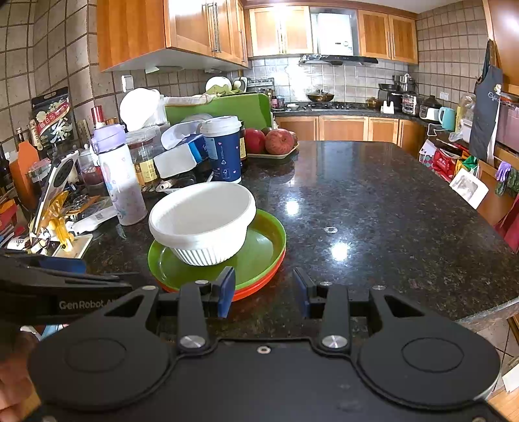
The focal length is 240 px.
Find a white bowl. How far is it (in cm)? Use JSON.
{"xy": [202, 221], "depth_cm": 33.1}
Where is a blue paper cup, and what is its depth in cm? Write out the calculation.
Location: (220, 132)
Endpoints: (206, 149), (239, 149)
Apparent size = 239 - 206 = 33 px
True size: about 7.2 cm
Depth = focal length * true size / apparent size = 240 * 7.2 / 33 = 52.4 cm
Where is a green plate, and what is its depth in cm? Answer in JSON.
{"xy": [262, 249], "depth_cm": 33.4}
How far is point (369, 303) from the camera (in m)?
0.079
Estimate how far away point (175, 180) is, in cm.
54.4
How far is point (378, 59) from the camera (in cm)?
244.3
